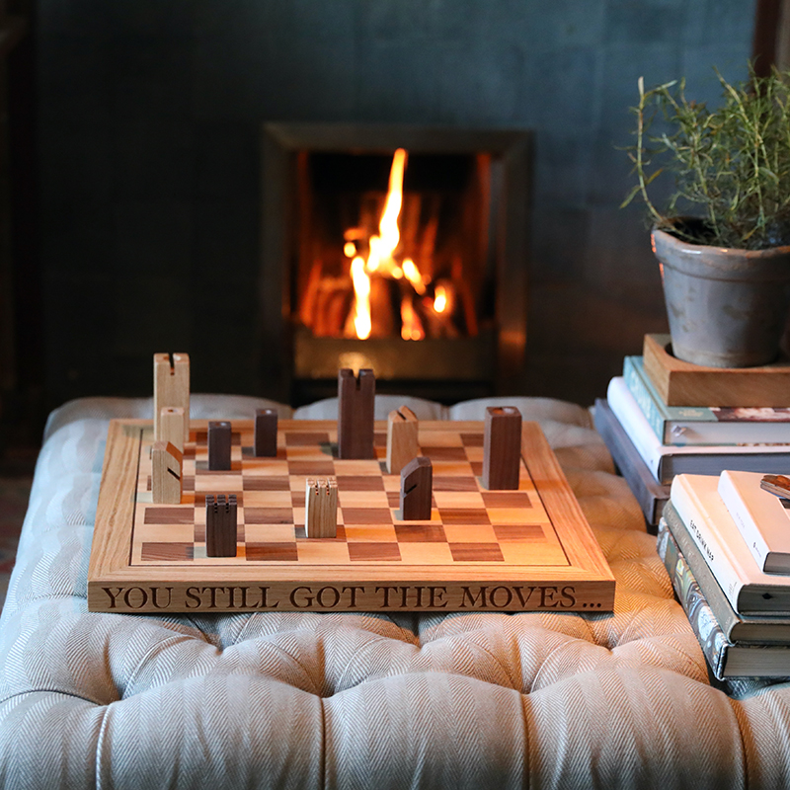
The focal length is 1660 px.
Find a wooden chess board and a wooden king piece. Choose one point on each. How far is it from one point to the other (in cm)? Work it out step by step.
Wooden chess board: pixel (368, 530), depth ≈ 128.2 cm
Wooden king piece: pixel (171, 389), depth ≈ 142.3 cm
Gap across the image ≈ 20.4 cm
Depth gap = 142.3 - 128.2 = 14.1 cm
Total distance = sqrt(gap across the image^2 + depth gap^2) = sqrt(20.4^2 + 14.1^2) = 24.8 cm
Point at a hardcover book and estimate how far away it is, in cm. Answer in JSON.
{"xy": [631, 464], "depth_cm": 145.0}
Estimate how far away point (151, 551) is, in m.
1.23
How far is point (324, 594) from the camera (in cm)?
121.3
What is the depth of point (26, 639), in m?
1.17
